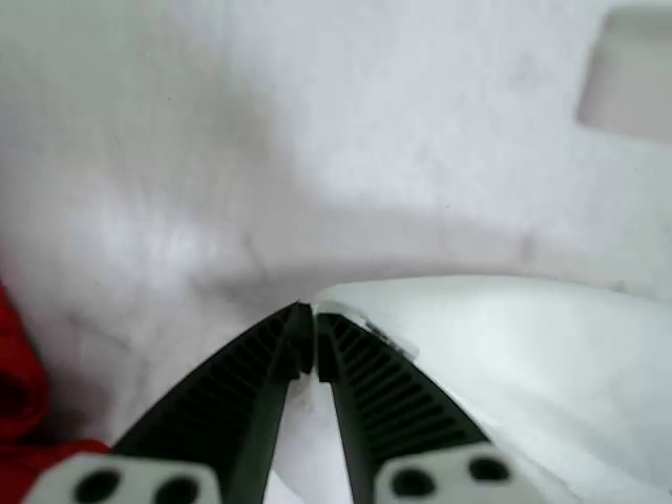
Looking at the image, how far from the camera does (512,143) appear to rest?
130mm

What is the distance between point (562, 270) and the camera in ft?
0.481

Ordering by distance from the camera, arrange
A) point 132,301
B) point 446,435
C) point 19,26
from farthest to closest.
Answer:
point 132,301, point 19,26, point 446,435

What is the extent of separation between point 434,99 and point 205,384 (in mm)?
89

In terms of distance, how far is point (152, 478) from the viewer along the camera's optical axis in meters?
0.072

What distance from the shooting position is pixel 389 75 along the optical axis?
12.2 centimetres

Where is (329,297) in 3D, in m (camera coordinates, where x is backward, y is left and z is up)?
(-0.143, 0.002, -0.014)

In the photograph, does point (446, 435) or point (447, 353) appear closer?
point (446, 435)

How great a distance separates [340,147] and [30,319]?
0.371 feet

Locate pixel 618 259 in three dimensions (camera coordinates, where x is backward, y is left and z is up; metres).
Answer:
(-0.146, -0.087, -0.002)

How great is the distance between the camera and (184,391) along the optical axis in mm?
96

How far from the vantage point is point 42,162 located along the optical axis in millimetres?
131

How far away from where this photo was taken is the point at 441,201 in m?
0.137

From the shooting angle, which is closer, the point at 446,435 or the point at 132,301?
the point at 446,435

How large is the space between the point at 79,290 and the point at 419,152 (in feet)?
0.364

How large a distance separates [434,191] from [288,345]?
6.0cm

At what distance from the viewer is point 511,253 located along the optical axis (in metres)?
0.144

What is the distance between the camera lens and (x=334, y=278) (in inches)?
5.79

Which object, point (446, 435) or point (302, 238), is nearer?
point (446, 435)

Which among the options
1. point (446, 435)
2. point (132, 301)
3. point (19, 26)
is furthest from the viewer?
point (132, 301)

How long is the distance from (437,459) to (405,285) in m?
0.070

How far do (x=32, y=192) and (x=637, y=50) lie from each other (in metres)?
0.166

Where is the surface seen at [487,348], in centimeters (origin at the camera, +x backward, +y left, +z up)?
(-14.4, -4.6, -2.9)
